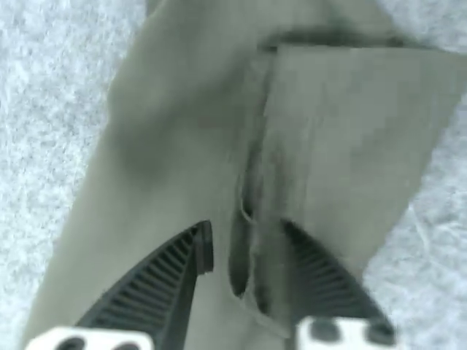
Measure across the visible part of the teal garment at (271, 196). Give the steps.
Real size ≈ 14.6 cm
Edge pixels: (101, 136), (384, 237)
Apparent size = √((384 - 101)² + (237 - 136)²) = 300 px
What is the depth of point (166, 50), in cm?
15.7
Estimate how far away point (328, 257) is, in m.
0.11
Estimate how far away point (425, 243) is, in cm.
15.5
